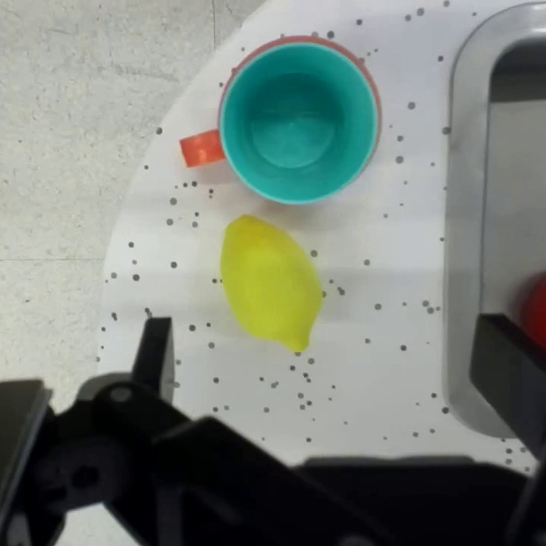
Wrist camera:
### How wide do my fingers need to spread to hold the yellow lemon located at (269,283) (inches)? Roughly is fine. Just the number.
2

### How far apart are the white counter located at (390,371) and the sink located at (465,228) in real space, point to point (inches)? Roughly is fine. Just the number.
3

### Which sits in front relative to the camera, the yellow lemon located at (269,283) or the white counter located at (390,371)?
yellow lemon

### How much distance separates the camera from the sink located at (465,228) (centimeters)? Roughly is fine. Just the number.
24

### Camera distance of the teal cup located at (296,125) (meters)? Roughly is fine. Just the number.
0.24

